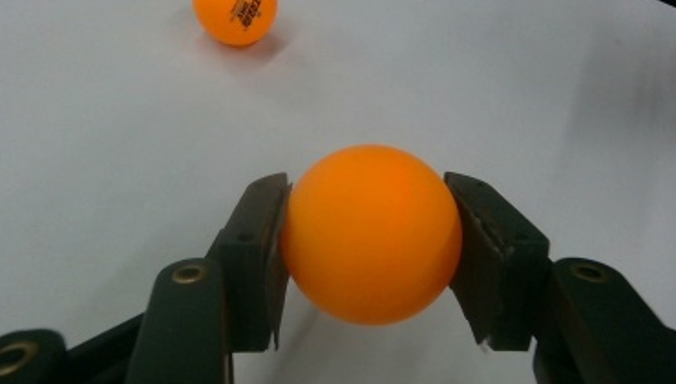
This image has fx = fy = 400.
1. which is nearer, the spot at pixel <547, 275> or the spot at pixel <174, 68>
the spot at pixel <547, 275>
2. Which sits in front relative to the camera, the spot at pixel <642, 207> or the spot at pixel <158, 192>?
the spot at pixel <158, 192>
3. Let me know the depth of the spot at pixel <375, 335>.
13.5cm
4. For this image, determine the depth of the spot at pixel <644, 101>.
23.3cm
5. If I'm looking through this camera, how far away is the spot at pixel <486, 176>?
18.2cm
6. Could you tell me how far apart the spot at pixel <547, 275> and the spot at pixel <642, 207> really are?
16.2cm
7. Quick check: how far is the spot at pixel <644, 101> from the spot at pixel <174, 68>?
26.1cm
